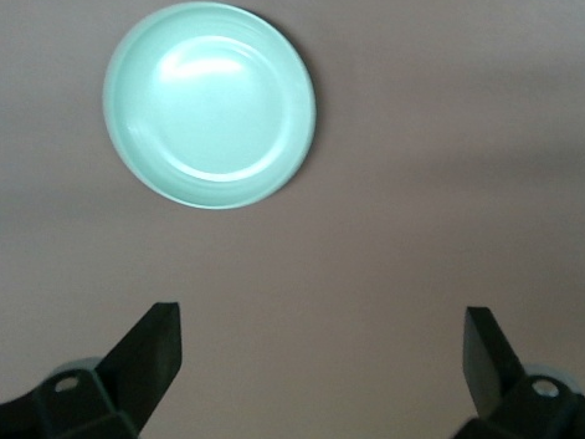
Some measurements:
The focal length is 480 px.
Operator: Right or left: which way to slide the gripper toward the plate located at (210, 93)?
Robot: left
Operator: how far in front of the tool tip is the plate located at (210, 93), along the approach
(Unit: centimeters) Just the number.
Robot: 32.6
